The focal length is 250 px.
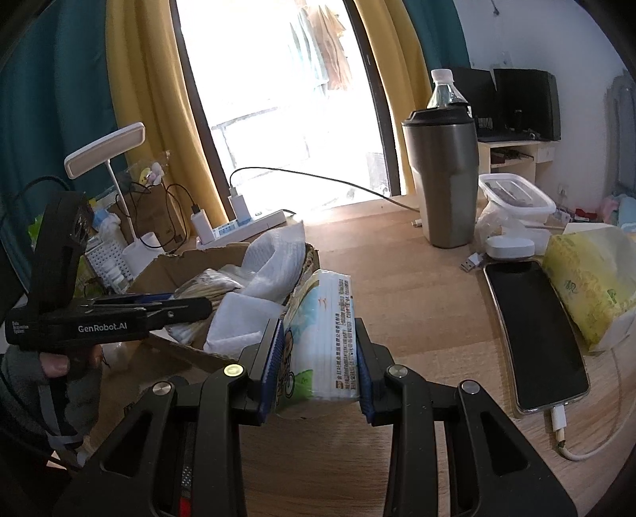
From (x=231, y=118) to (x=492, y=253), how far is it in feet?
5.879

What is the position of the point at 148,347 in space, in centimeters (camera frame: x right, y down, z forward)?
(-22.6, 11.9, 26.3)

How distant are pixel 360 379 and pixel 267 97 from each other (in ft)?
5.773

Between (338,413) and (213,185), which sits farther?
(213,185)

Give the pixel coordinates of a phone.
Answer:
(537, 334)

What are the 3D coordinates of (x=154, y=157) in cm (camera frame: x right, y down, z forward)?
(-40.8, -26.2, 48.8)

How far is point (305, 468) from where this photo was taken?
0.122 meters

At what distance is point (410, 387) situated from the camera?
68mm

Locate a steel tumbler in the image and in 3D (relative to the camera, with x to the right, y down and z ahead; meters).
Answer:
[445, 179], at (0.142, -0.087, 0.227)

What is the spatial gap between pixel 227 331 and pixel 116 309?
0.082m

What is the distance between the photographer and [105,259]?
408 mm

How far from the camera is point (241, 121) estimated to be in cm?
148.3

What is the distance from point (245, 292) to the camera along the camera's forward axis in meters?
0.193

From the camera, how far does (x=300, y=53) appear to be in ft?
3.815

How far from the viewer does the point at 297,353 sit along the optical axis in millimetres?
91

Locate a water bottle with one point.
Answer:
(443,90)

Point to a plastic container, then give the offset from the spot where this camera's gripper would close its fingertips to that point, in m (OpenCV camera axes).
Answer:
[517, 197], offset (0.320, -0.136, 0.150)

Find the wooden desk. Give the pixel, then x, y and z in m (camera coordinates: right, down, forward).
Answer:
[398, 298], at (0.085, 0.039, 0.236)

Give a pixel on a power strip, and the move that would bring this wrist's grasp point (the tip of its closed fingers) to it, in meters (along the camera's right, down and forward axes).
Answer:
(246, 227), offset (-0.134, -0.101, 0.334)

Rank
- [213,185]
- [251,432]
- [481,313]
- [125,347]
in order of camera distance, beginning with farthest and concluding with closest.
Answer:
[213,185], [125,347], [481,313], [251,432]

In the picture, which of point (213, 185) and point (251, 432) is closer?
point (251, 432)

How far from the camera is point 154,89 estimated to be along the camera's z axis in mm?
443

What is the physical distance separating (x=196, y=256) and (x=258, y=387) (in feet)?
0.875
